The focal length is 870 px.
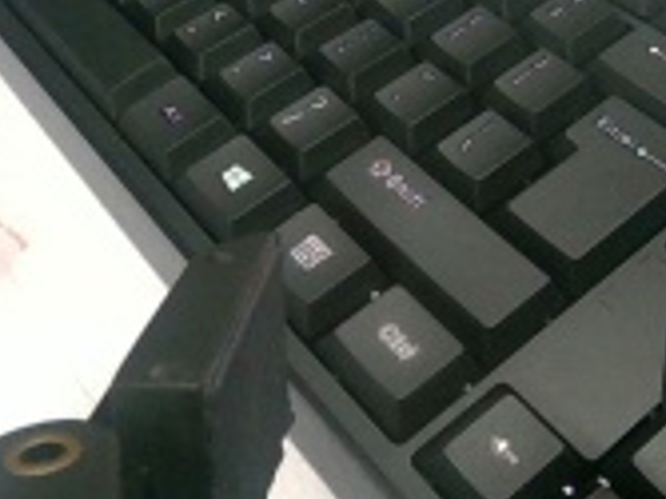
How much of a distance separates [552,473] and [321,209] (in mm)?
62

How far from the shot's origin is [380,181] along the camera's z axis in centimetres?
15.8

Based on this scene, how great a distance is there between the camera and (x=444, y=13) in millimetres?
184

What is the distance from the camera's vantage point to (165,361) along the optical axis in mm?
75

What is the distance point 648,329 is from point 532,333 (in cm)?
1.8

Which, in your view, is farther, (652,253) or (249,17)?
(249,17)

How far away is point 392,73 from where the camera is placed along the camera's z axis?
0.18 metres

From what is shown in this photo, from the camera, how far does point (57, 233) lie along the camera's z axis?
0.623 ft

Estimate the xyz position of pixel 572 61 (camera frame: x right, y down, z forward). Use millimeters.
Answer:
(48, -37, 170)

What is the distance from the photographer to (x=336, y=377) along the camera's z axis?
0.14 m

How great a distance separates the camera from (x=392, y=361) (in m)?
0.14

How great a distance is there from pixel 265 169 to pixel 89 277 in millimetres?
45

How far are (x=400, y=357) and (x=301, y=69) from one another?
0.232ft

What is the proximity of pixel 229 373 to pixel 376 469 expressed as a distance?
64 millimetres

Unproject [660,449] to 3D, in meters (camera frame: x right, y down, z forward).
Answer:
(0.047, 0.029, 0.121)

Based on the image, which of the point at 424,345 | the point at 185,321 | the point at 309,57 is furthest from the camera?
the point at 309,57

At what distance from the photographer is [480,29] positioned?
176mm

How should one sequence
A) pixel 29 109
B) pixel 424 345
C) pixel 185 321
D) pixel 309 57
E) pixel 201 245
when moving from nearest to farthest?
1. pixel 185 321
2. pixel 424 345
3. pixel 201 245
4. pixel 309 57
5. pixel 29 109

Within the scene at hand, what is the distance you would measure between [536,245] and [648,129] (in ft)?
0.11

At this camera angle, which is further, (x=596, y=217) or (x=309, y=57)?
(x=309, y=57)

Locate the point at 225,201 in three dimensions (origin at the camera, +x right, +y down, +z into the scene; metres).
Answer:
(-0.019, -0.009, 0.162)

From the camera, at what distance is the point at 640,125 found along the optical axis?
0.15m

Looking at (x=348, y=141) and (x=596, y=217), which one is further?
(x=348, y=141)
